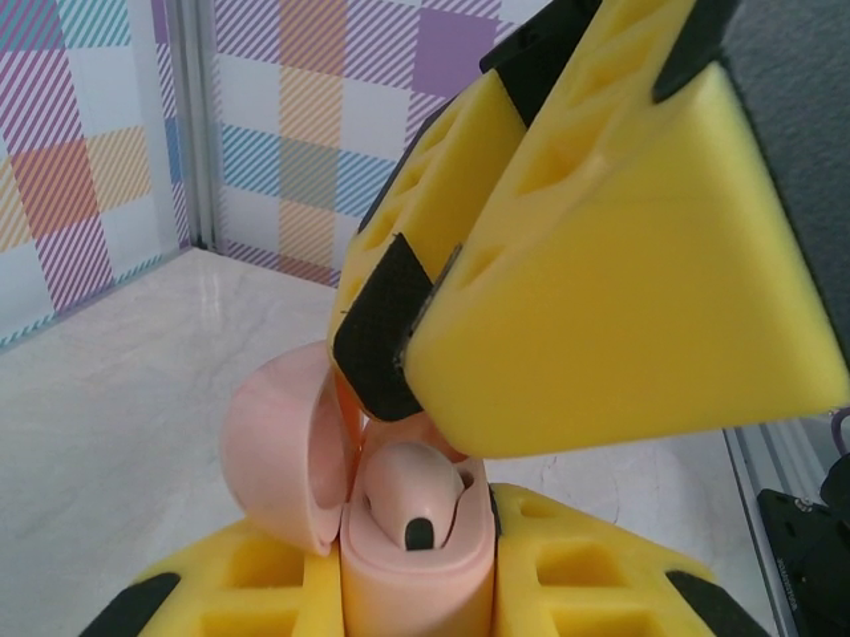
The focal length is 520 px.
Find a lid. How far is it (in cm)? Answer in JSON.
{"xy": [287, 445], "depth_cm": 5.9}
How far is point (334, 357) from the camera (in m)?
0.073
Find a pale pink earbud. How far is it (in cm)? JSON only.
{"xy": [412, 483], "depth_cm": 6.5}
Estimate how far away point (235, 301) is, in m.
0.638
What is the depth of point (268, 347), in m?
0.572
